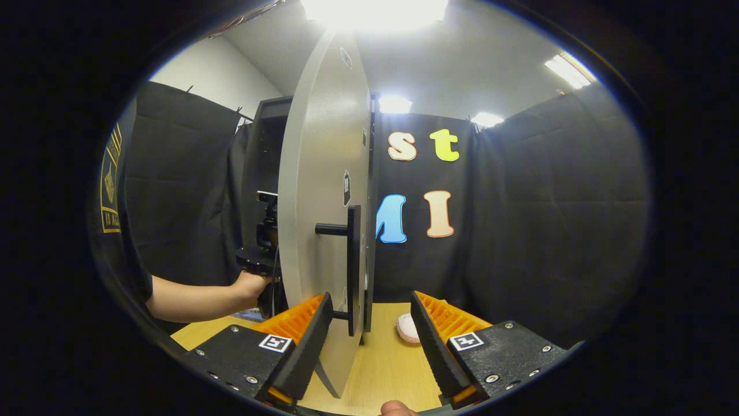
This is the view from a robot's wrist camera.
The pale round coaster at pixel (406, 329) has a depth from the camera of 53.7 cm.
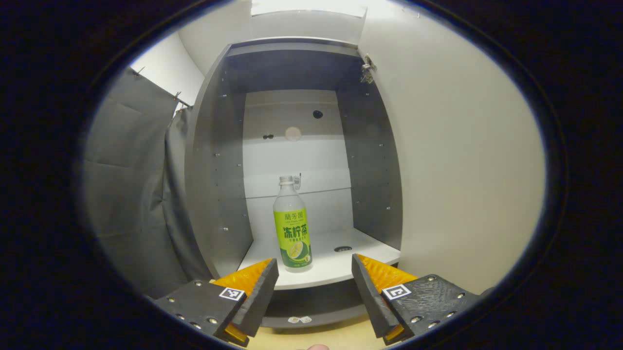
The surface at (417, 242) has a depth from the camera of 19.4 cm.
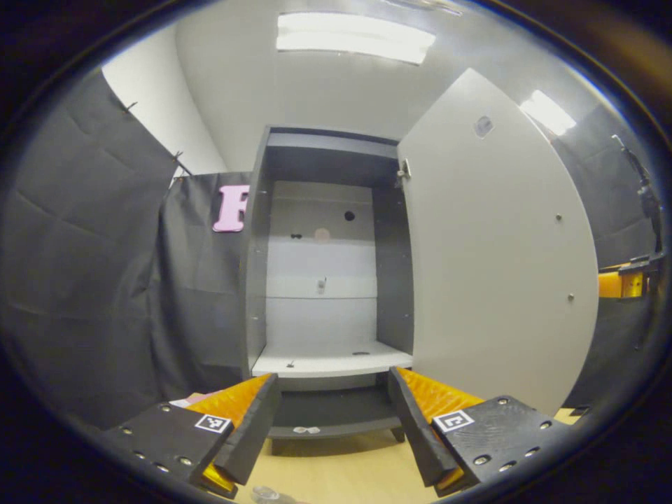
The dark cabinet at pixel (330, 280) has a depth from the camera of 62.2 cm.
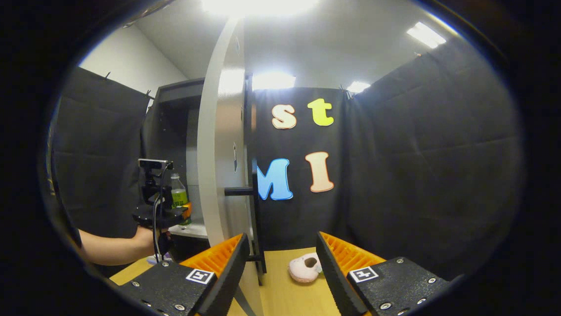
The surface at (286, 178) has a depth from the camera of 102.8 cm.
